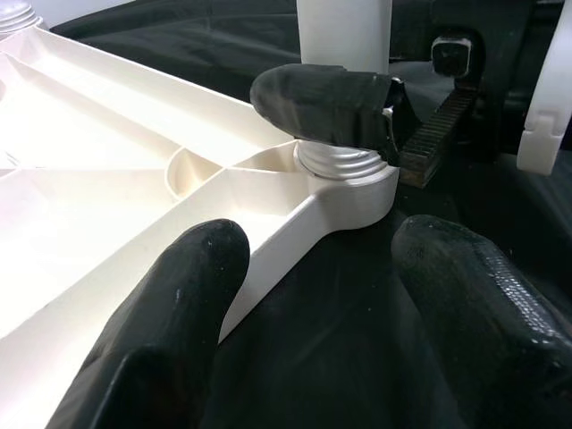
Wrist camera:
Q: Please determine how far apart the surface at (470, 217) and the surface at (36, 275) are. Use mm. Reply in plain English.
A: Going straight from the surface at (470, 217) to the surface at (36, 275) covers 217 millimeters.
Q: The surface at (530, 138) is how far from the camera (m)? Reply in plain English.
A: The surface at (530, 138) appears at a camera distance of 0.103 meters.
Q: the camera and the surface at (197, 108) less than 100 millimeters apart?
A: nope
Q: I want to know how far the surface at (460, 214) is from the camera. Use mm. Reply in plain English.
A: The depth of the surface at (460, 214) is 179 millimeters.
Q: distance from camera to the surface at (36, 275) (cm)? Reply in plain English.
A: In this image, the depth of the surface at (36, 275) is roughly 18.2 centimeters.
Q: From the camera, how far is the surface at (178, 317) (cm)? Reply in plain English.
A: The surface at (178, 317) appears at a camera distance of 6.1 centimeters.
